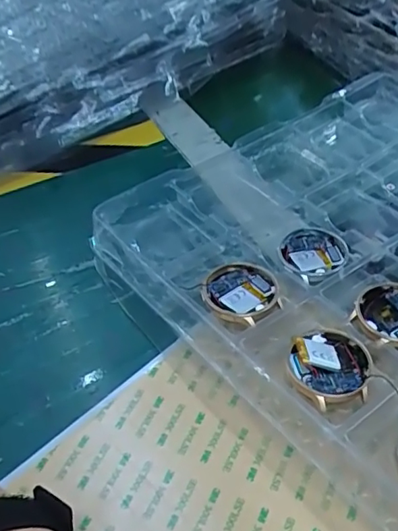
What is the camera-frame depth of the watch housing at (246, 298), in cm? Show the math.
Edges: (201, 295), (279, 295)
Actual span parallel to the image plane: about 4.6 cm
Span in the image = 279 - 201 = 78 px
Focal length: about 530 px
Depth = focal length * actual span / span in the image = 530 * 4.6 / 78 = 31.3 cm
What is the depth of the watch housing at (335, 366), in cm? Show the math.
Edges: (288, 371), (372, 371)
Actual span parallel to the image plane: about 4.4 cm
Span in the image = 372 - 288 = 84 px
Depth = focal length * actual span / span in the image = 530 * 4.4 / 84 = 27.8 cm
